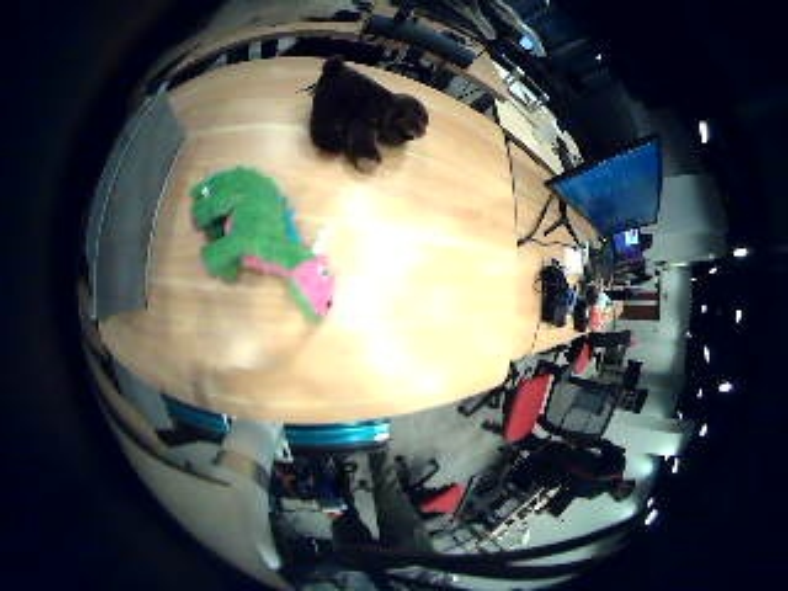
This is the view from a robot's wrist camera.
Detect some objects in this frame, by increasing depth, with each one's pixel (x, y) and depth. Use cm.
1. dark brown plush toy: [353, 114], 21.1 cm
2. red chair: [523, 412], 86.1 cm

